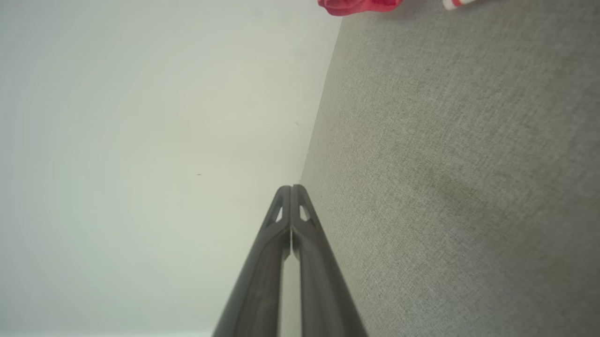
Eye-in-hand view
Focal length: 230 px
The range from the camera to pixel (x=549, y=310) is 9.6 centimetres.
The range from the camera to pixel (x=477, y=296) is 12.6 centimetres.
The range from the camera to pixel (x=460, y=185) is 14.2 centimetres.
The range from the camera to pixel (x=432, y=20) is 17.3 centimetres.
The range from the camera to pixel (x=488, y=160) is 12.7 centimetres.
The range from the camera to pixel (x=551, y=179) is 10.0 centimetres.
